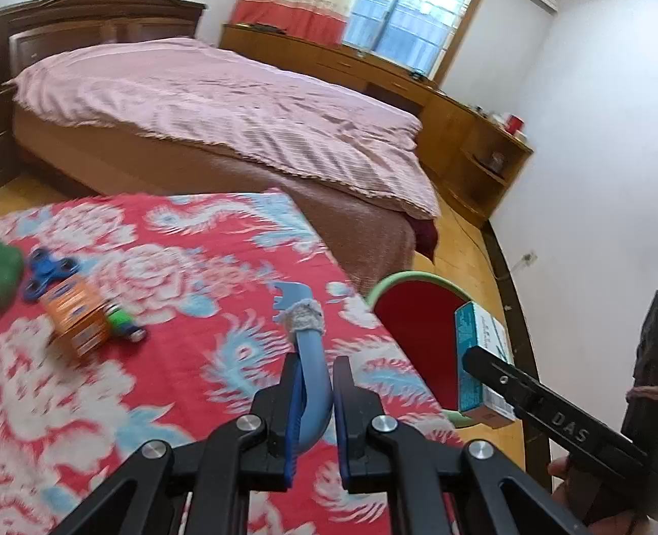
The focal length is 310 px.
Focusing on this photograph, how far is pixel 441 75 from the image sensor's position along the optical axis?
2686 millimetres

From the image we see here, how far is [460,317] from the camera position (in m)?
0.225

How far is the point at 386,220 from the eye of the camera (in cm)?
79.4

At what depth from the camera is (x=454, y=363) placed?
51.3 centimetres

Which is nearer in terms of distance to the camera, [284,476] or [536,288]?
[284,476]

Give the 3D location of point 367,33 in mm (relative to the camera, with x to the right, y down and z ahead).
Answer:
(438, -2600, 2735)

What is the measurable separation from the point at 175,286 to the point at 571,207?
1.792 meters

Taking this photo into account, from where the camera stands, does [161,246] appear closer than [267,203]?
Yes

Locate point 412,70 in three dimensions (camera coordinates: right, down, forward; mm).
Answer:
(876, -2069, 2733)

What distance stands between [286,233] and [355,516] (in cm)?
33.4

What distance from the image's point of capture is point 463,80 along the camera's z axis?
103.62 inches

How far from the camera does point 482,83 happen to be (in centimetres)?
257.7

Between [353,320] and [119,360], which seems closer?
[119,360]

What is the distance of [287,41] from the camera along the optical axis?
2.517 m

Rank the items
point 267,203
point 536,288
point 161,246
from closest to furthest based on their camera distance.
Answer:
point 161,246 < point 267,203 < point 536,288

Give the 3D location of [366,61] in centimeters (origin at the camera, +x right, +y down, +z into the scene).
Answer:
(37.4, -199.5, 253.3)

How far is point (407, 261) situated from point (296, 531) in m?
0.768

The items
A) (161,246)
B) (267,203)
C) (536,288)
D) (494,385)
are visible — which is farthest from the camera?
(536,288)

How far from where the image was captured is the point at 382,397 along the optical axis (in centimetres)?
27.1

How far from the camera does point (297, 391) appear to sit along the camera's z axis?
9.5 centimetres

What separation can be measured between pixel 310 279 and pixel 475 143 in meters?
2.582

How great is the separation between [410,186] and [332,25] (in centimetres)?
284.7

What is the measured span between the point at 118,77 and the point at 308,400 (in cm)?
158.1
